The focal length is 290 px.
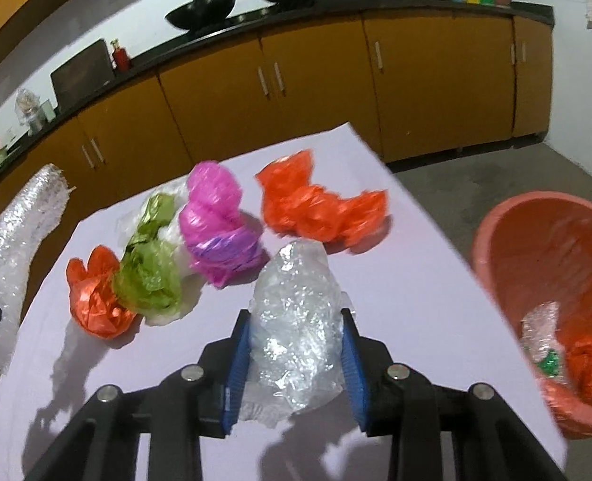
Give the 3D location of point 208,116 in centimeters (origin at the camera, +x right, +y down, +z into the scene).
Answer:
(-31.9, -45.5, 96.0)

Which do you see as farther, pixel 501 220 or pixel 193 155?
pixel 193 155

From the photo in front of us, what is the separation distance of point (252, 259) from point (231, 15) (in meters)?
1.479

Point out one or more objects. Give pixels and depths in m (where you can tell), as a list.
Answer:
- orange bag (586,360)
- small clear plastic bag (295,313)
- pink bag (217,227): 0.236 m
- green bag (151,270): 0.243 m
- orange basket (581,279)
- table (416,279): 0.208 m

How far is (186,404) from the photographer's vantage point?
0.060 metres

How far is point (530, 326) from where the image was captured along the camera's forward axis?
0.301 meters

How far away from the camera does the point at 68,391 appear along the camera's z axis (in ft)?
0.635

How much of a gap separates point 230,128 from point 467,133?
104.8 centimetres

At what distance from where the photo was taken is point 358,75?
0.934 meters

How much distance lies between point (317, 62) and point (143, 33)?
1.009 meters

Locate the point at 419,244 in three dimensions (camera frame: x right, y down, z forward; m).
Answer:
(0.104, 0.003, 0.230)

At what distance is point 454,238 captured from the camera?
2.873ft

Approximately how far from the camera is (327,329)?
0.094m

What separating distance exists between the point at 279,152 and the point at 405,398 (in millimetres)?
431

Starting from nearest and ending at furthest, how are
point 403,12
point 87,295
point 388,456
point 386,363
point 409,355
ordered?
point 386,363
point 388,456
point 409,355
point 87,295
point 403,12

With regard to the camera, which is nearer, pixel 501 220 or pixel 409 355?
pixel 409 355

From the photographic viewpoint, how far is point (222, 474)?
0.133 metres

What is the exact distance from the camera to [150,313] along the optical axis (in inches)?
9.39
